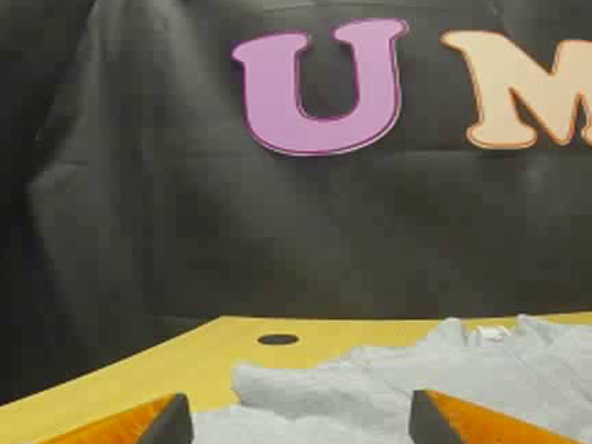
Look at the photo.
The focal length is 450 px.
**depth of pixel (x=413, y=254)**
72.3 centimetres

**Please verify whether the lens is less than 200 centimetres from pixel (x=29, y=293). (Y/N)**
Y

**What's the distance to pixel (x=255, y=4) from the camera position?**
81.8 centimetres

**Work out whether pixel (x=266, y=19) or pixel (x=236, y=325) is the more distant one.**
Pixel (x=266, y=19)

